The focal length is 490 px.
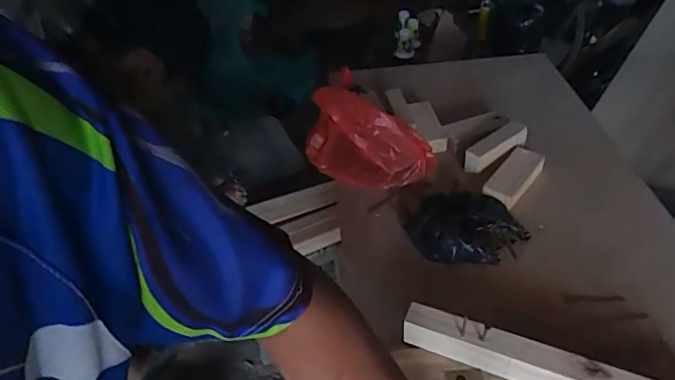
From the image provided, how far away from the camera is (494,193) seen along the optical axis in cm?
87.9

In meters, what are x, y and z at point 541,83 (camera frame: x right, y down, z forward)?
(0.492, -0.257, 1.158)

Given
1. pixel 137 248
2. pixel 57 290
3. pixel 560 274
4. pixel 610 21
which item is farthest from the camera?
pixel 610 21

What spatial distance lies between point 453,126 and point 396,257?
1.201 feet

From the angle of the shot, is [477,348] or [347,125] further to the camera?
[347,125]

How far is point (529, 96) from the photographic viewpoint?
1.118 metres

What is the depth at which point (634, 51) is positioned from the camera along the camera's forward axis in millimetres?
1834

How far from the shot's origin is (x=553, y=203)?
34.77 inches

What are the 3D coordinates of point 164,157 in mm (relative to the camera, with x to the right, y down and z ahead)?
(-95, -18, 272)

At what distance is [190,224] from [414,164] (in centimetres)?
70.2

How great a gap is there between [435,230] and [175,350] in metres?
1.241

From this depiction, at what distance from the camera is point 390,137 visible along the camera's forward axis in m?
0.927

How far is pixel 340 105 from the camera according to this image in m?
0.916

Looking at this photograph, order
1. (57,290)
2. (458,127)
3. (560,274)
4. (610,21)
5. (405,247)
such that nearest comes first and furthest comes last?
(57,290) < (560,274) < (405,247) < (458,127) < (610,21)

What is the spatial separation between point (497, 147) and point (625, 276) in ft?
1.105

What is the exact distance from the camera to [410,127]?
969 millimetres

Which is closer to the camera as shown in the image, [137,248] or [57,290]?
[57,290]

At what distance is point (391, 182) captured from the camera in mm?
951

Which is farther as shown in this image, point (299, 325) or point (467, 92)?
point (467, 92)

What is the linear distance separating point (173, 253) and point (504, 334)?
49.0cm

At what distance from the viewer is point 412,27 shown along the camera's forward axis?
1925 millimetres

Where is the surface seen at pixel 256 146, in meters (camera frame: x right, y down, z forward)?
(-0.294, -0.159, 1.793)

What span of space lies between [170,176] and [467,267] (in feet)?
2.005
